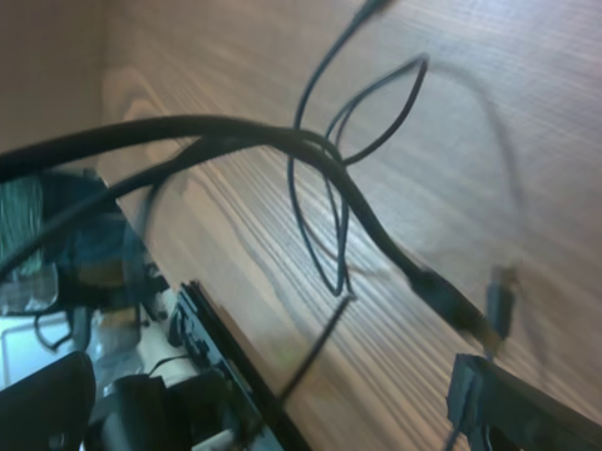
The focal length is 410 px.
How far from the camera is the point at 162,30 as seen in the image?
49.2 centimetres

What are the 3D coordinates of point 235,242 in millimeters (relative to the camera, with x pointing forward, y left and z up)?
(433, 71, -18)

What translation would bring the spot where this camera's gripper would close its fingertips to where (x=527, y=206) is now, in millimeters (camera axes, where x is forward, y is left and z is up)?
(127, -125, 45)

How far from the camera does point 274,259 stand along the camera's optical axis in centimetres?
38.6

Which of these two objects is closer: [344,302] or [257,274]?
[344,302]

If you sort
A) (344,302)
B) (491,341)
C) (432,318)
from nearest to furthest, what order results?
(491,341), (432,318), (344,302)

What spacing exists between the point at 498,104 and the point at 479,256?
0.086 m

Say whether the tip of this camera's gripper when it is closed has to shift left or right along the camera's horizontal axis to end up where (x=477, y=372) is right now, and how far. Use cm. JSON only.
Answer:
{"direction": "right", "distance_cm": 4.2}

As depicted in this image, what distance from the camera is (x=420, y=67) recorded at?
25.5 cm

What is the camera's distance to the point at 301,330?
370mm

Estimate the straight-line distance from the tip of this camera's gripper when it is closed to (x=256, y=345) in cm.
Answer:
34.8

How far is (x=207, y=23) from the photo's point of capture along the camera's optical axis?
0.419 m

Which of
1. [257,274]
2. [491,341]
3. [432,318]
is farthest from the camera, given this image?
[257,274]

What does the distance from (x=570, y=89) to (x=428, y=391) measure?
0.657ft

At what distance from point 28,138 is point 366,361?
66.5 centimetres

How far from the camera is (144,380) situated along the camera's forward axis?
1.214ft

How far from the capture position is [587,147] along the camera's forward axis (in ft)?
0.655

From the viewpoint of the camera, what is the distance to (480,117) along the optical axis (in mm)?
233

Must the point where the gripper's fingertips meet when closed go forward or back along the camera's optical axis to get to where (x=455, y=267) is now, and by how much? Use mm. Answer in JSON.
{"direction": "forward", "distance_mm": 160}

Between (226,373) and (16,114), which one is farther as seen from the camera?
(16,114)

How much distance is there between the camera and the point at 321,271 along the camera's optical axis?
34.1cm

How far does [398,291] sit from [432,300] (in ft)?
0.083

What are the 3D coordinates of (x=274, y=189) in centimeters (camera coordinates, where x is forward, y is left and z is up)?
(37.3, 2.5, 3.3)

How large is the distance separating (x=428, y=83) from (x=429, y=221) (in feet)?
0.280

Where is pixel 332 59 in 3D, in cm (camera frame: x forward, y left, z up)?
(30.5, -2.3, 12.4)

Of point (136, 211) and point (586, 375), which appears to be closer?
point (586, 375)

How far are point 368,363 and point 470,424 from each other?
0.778 feet
